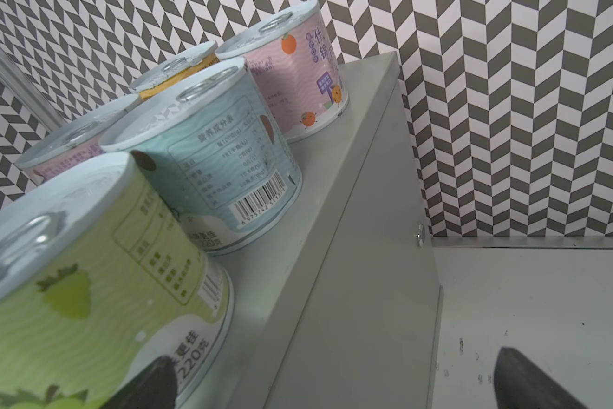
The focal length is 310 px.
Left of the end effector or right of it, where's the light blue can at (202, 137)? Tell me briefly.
Left, I think.
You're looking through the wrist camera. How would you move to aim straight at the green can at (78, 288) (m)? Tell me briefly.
Just 0.056 meters to the left and 0.035 meters up.
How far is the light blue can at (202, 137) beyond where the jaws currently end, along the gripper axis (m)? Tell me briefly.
0.053 meters from the fingertips.
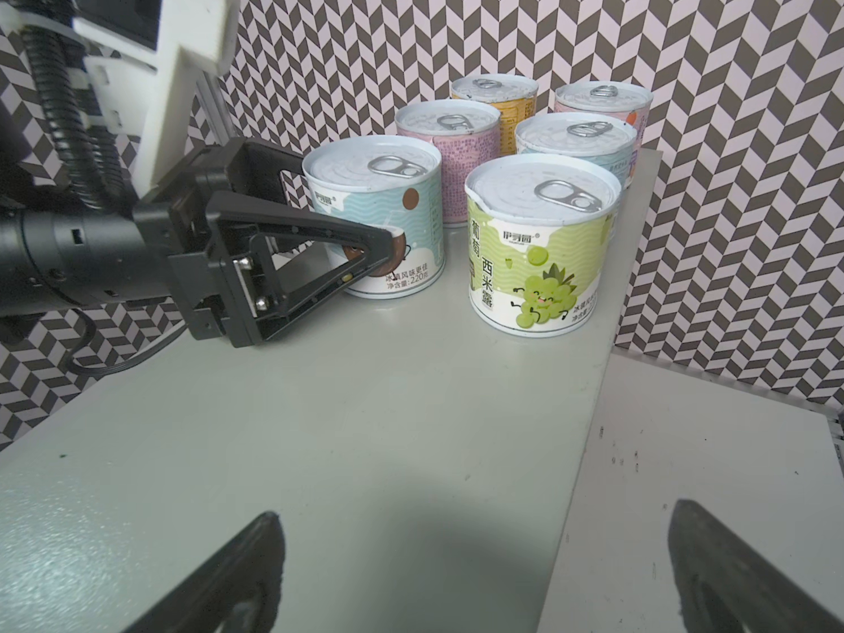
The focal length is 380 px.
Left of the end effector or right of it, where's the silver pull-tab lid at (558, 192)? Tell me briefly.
Right, I think.
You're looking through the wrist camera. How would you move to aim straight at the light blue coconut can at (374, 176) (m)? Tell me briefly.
Just 0.037 meters to the left and 0.058 meters up.
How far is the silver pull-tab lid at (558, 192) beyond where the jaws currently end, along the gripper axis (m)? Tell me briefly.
0.121 meters from the fingertips.
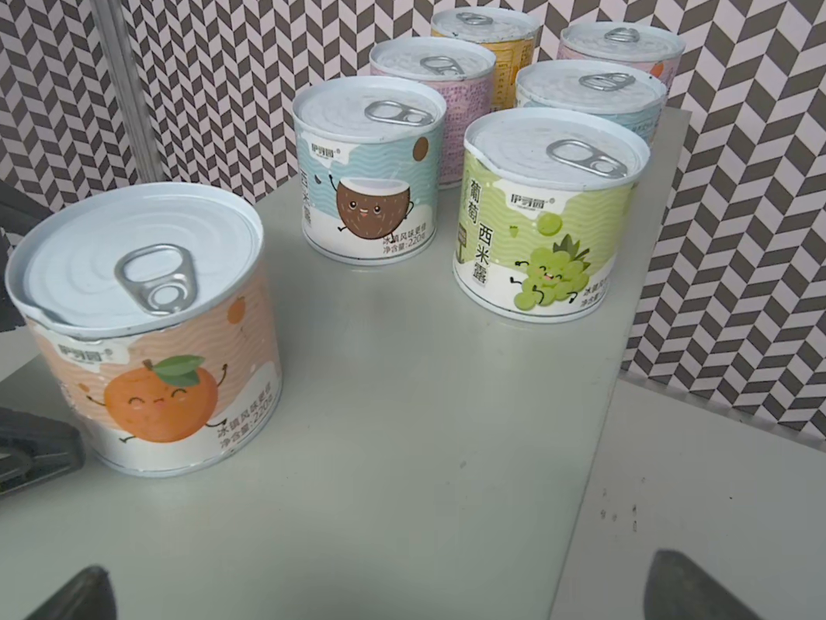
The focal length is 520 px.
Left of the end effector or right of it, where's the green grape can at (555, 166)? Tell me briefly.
Right, I think.
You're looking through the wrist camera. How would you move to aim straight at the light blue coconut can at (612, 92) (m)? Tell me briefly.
Just 0.132 meters to the right and 0.056 meters up.
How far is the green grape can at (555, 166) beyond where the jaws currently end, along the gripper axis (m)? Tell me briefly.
0.134 meters from the fingertips.
